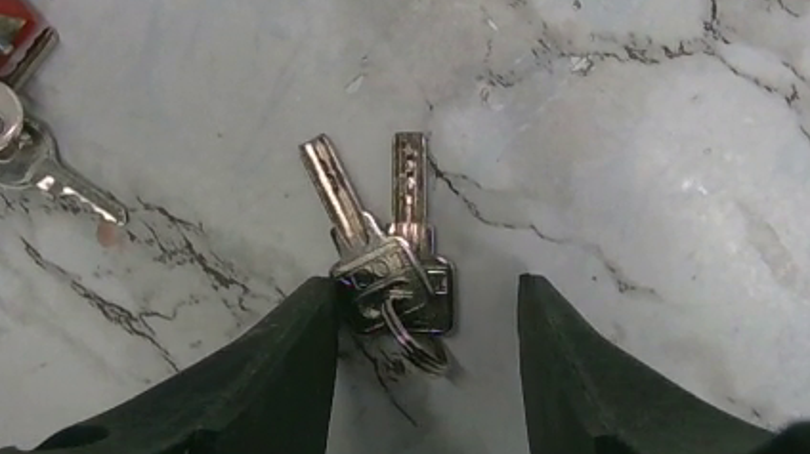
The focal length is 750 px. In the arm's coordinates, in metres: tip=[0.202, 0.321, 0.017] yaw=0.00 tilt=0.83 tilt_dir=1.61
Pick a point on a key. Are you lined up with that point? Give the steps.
Key: pixel (377, 268)
Going straight down, the gripper lands at: (426, 293)
Gap right in the picture ≈ -0.010 m
Gap up in the picture ≈ 0.005 m
Picture right, in the arm's axes = (cos(yaw), sin(yaw)) = (cos(0.00), sin(0.00)) = (1.000, 0.000)
Picture up, in the arm's axes = (-sin(yaw), cos(yaw)) = (0.000, 1.000)
Move = gap right · picture right + gap up · picture up = -0.010 · (1.000, 0.000) + 0.005 · (0.000, 1.000) = (-0.010, 0.005) m
Goal = tip + move = (0.202, 0.321) + (-0.010, 0.005) = (0.192, 0.326) m
Length of the move = √((-0.010)² + 0.005²) = 0.011 m
Lined up (within 0.02 m)? 0.011 < 0.02, so yes
